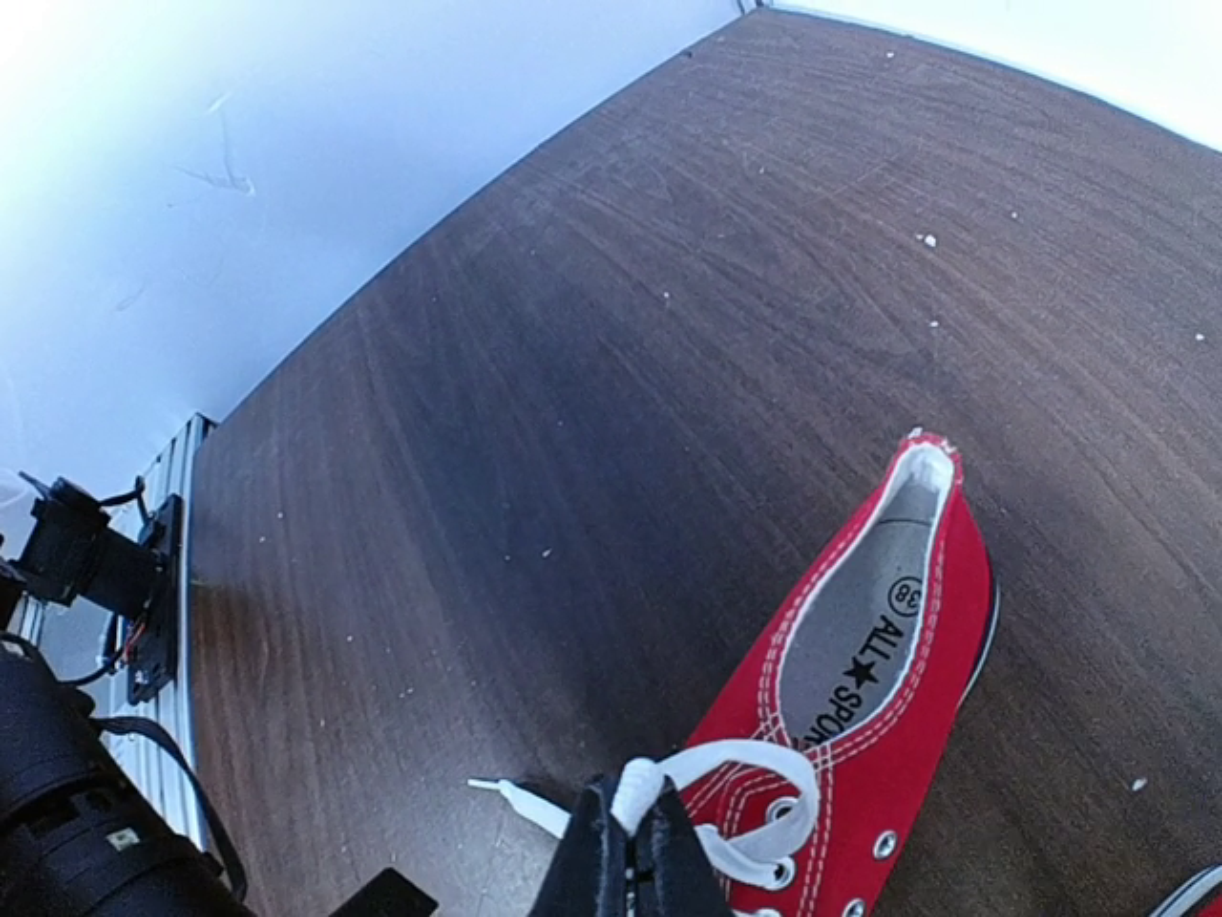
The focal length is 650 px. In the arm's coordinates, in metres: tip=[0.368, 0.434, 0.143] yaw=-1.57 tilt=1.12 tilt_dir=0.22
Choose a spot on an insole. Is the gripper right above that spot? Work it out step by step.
Insole: pixel (846, 658)
Spot straight below the gripper: (737, 823)
Error right in the image: about 0.027 m
Error up in the image: about 0.051 m
Image right, in the arm's axes = (cos(yaw), sin(yaw)) = (cos(-1.57), sin(-1.57)) = (0.001, -1.000)
Image up, in the arm's axes = (-sin(yaw), cos(yaw)) = (1.000, 0.001)
Move = error right * image right + error up * image up = 0.027 * (0.001, -1.000) + 0.051 * (1.000, 0.001) = (0.051, -0.027) m
New position = tip + move = (0.368, 0.434) + (0.051, -0.027) = (0.419, 0.407) m
Distance to move = sqrt(0.051^2 + (-0.027)^2) = 0.058 m
Lined up (within 0.02 m)? 0.058 >= 0.02, so no
